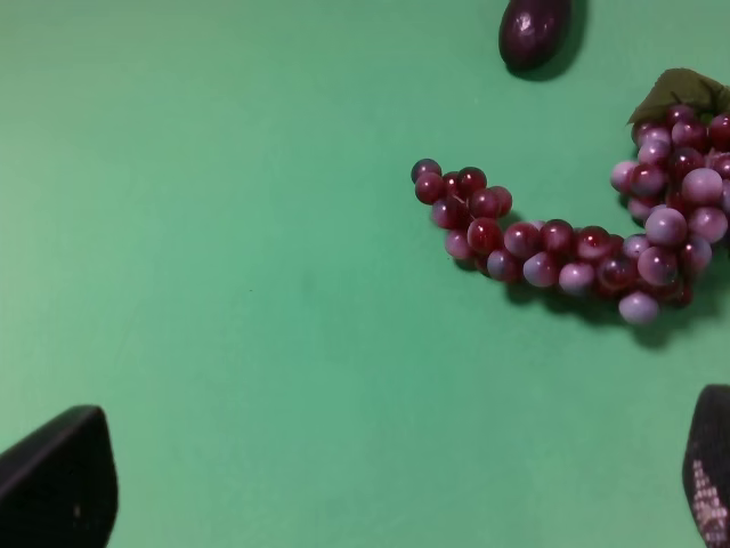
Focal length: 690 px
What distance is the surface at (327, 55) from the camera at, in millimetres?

482 mm

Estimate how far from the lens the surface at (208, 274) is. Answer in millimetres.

373 mm

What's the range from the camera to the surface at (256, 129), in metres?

0.440 m

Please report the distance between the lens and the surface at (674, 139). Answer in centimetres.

36.1 cm

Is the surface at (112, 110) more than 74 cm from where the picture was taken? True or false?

false

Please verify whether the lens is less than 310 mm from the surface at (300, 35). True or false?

false

